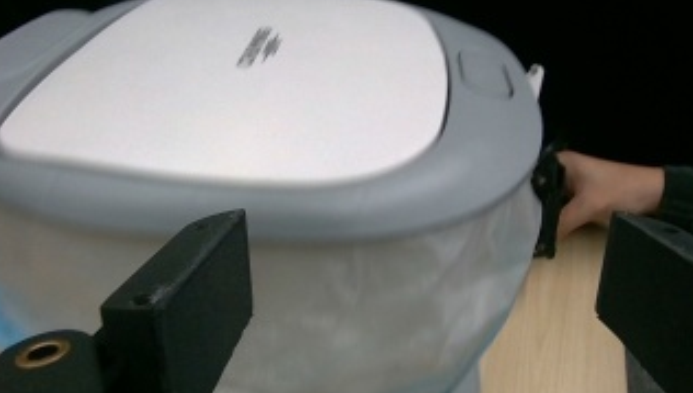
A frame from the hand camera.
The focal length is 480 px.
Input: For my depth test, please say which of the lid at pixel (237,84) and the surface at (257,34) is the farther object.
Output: I'd go with the surface at (257,34).
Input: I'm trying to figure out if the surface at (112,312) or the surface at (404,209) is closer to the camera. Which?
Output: The surface at (112,312), I think.
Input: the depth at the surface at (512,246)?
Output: Roughly 16.3 centimeters.
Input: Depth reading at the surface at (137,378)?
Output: Approximately 6.8 centimeters.
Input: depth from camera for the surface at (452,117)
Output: 16.6 centimeters, roughly.
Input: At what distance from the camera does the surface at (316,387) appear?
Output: Roughly 14.9 centimeters from the viewpoint.
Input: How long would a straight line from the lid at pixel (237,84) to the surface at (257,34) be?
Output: The distance is about 4.4 centimeters.
